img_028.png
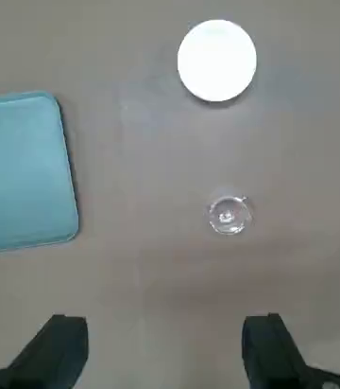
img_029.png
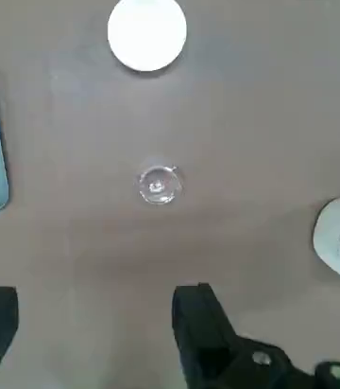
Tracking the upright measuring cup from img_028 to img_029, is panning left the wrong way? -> No
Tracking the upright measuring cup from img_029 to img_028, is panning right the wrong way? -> No
